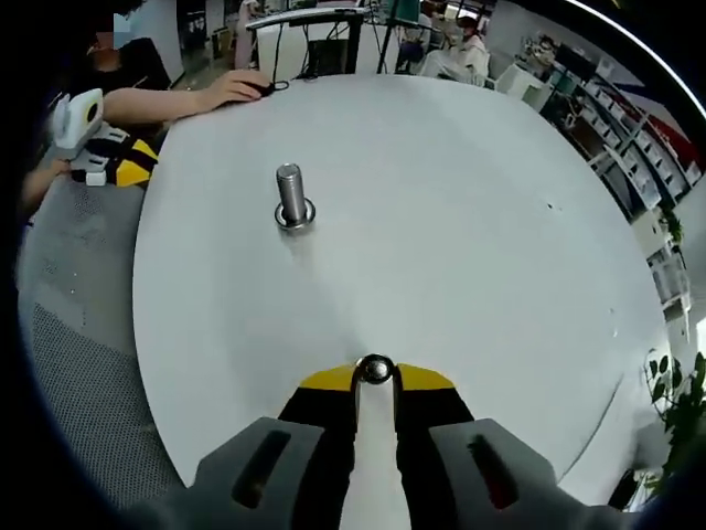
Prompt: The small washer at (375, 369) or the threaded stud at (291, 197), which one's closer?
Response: small washer

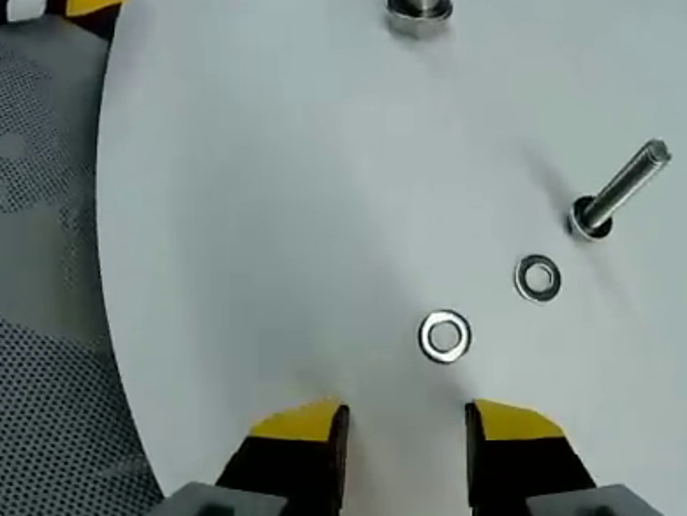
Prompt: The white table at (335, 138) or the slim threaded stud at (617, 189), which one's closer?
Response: slim threaded stud

